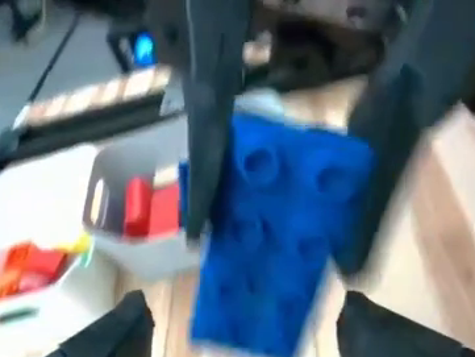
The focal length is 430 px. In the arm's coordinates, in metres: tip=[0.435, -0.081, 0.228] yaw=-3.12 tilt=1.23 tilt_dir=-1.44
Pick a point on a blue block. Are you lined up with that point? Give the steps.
Blue block: pixel (295, 175)
Where the gripper would land if it went straight down: (243, 315)
Gap right in the image ≈ 0.019 m
Gap up in the image ≈ 0.007 m
Image right, in the arm's axes = (cos(yaw), sin(yaw)) = (cos(-3.12), sin(-3.12)) = (-1.000, -0.022)
Image up, in the arm's axes = (-sin(yaw), cos(yaw)) = (0.022, -1.000)
Move = gap right × image right + gap up × image up = 0.019 × (-1.000, -0.022) + 0.007 × (0.022, -1.000) = (-0.019, -0.007) m
Target = tip + move = (0.435, -0.081) + (-0.019, -0.007) = (0.416, -0.088) m
Length of the move = √((-0.019)² + (-0.007)²) = 0.02025 m
Lined up (within 0.02 m)? 0.02025 ≥ 0.02, so no
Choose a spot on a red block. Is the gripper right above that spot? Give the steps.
Red block: pixel (166, 196)
Where the gripper would land if it went straight down: (243, 315)
Gap right in the image ≈ -0.088 m
Gap up in the image ≈ 0.267 m
Image right, in the arm's axes = (cos(yaw), sin(yaw)) = (cos(-3.12), sin(-3.12)) = (-1.000, -0.022)
Image up, in the arm's axes = (-sin(yaw), cos(yaw)) = (0.022, -1.000)
Move = gap right × image right + gap up × image up = -0.088 × (-1.000, -0.022) + 0.267 × (0.022, -1.000) = (0.094, -0.265) m
Target = tip + move = (0.435, -0.081) + (0.094, -0.265) = (0.529, -0.346) m
Length of the move = √(0.094² + (-0.265)²) = 0.281 m
Lined up (within 0.02 m)? 0.281 ≥ 0.02, so no
